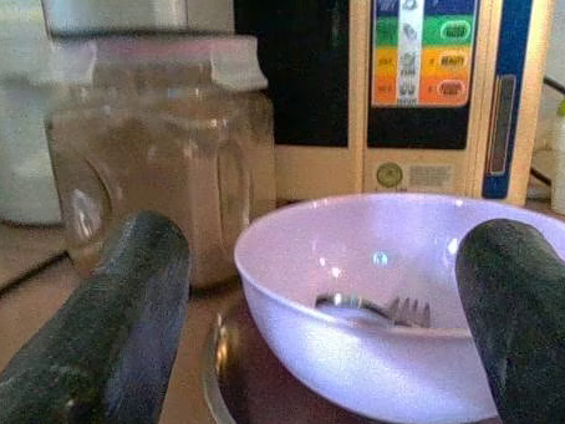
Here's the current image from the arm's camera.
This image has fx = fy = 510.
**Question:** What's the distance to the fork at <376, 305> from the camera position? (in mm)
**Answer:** 246

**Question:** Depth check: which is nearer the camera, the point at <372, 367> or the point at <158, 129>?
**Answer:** point at <372, 367>

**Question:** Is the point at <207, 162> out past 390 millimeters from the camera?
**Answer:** No.

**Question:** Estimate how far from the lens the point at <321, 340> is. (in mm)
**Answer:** 155

